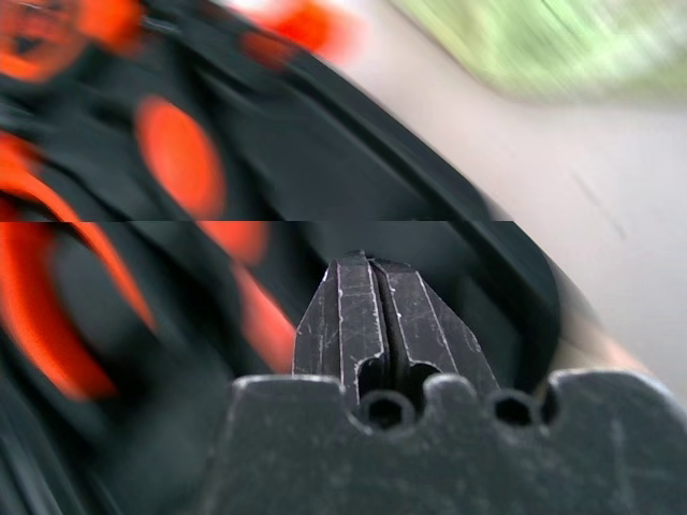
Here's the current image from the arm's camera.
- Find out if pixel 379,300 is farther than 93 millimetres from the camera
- No.
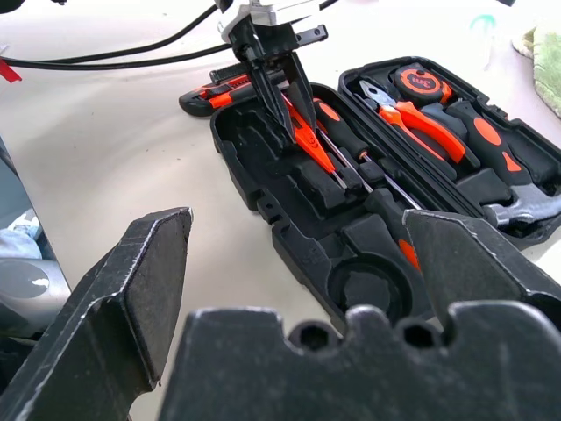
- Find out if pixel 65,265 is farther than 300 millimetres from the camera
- No.
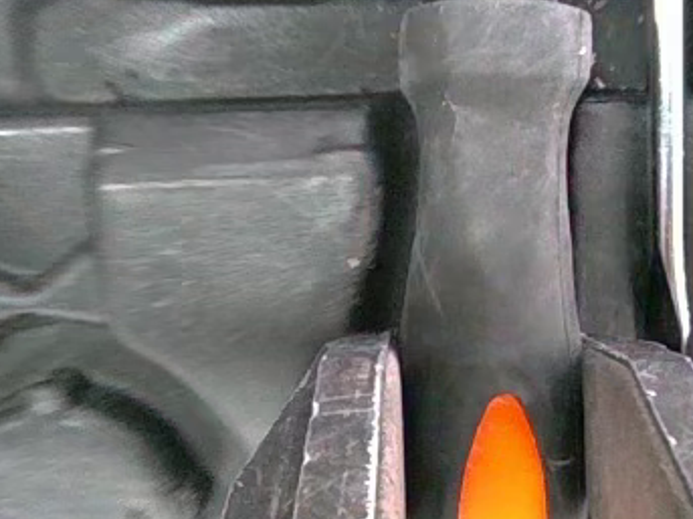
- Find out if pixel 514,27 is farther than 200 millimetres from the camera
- No.
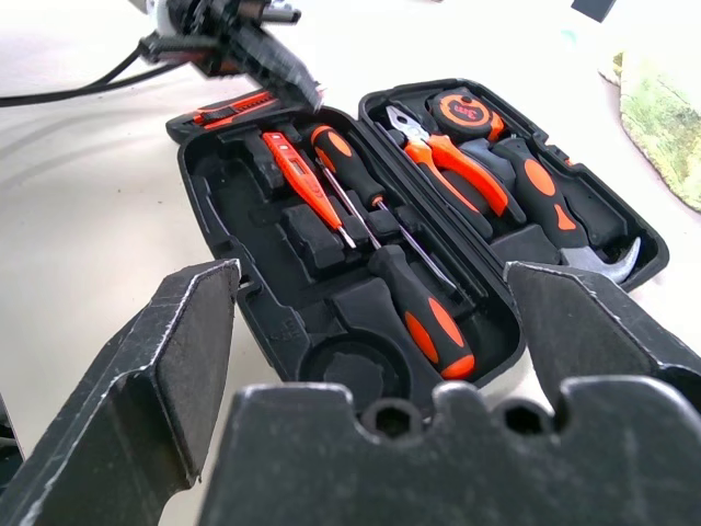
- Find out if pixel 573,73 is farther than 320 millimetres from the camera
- Yes.
